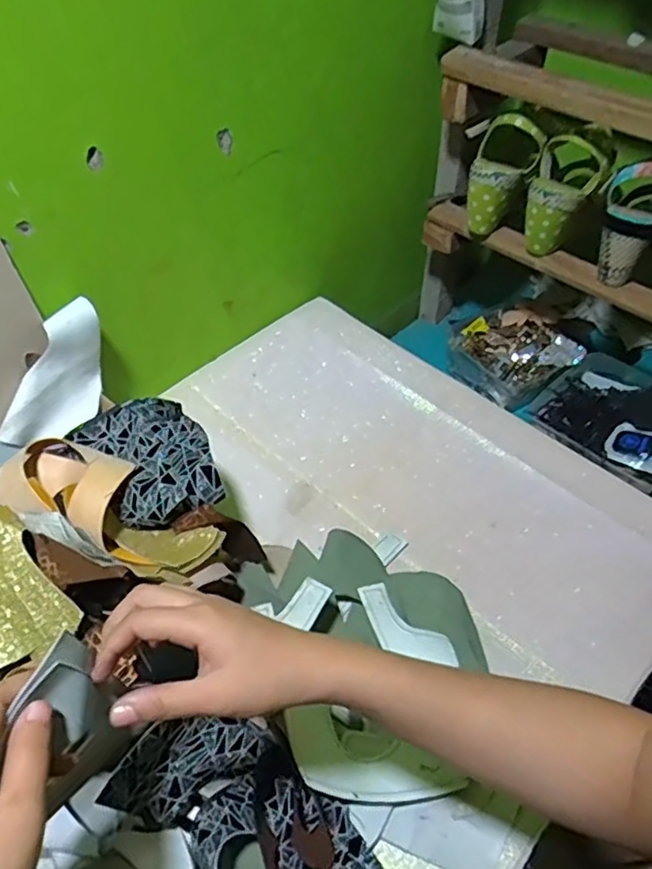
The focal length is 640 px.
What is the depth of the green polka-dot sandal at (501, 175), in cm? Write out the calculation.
Opposite edges: (525, 116), (472, 236)
True size ≈ 16.7 cm
Size in pixels = √((525 - 472)² + (236 - 116)²) = 131 px
Depth = focal length · true size / size in pixels = 640 · 16.7 / 131 = 81.6 cm
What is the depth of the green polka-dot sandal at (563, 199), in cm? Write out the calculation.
Opposite edges: (594, 144), (526, 250)
True size ≈ 15.4 cm
Size in pixels = √((594 - 526)² + (250 - 144)²) = 126 px
Depth = focal length · true size / size in pixels = 640 · 15.4 / 126 = 78.2 cm
